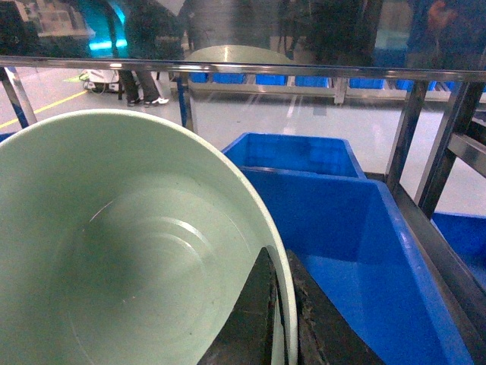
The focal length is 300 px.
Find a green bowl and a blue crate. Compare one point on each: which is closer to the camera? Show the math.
Green bowl: pixel (134, 230), depth ≈ 12.8 cm
Blue crate: pixel (317, 155), depth ≈ 96.9 cm
Depths: 12.8 < 96.9
Answer: green bowl
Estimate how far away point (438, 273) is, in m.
0.603
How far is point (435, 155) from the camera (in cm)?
84.8
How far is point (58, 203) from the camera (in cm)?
11.8
